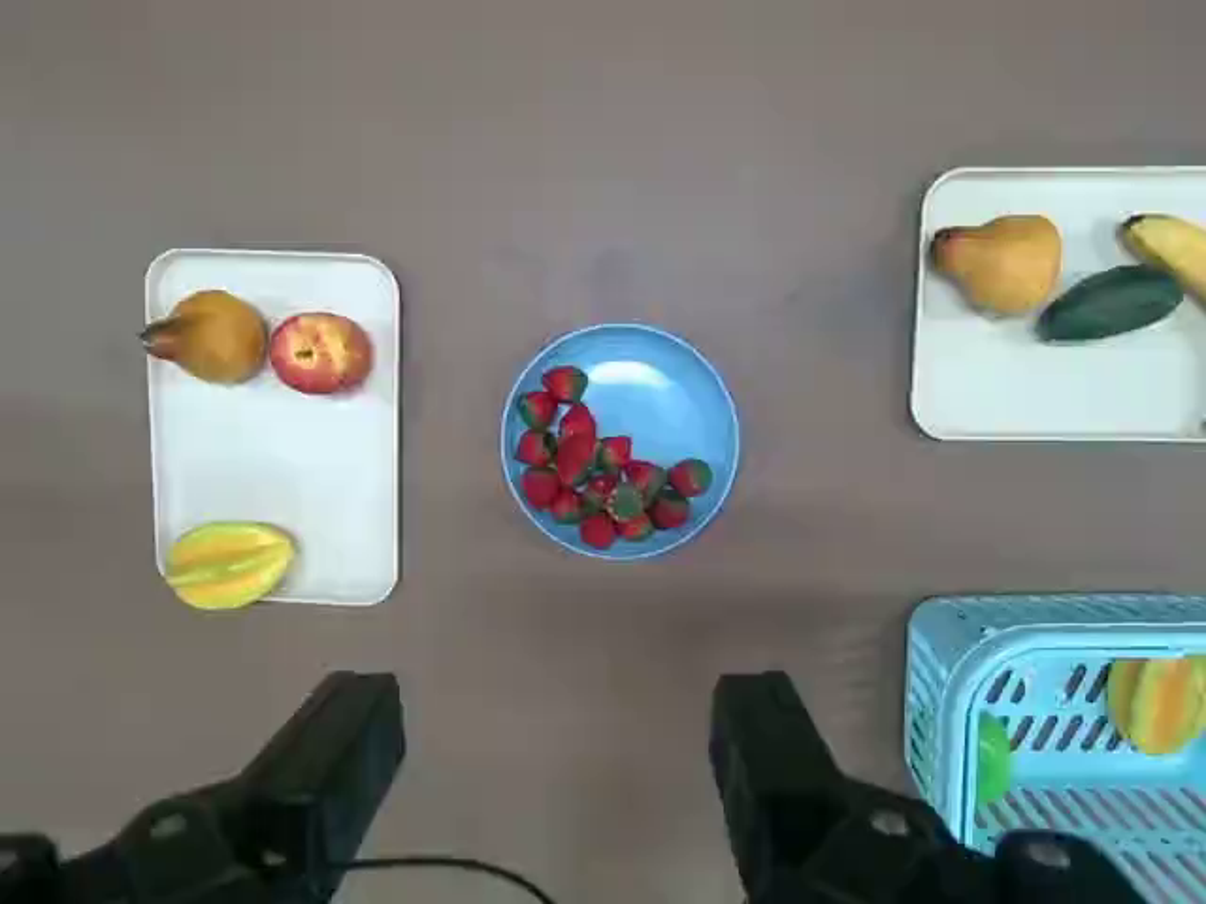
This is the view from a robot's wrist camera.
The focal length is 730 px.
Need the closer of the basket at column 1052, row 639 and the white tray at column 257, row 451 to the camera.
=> the basket
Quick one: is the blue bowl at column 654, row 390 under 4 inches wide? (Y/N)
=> N
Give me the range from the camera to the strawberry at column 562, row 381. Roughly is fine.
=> 24 inches
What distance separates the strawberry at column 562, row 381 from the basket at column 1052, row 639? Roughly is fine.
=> 15 inches
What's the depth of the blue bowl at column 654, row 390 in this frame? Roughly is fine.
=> 24 inches
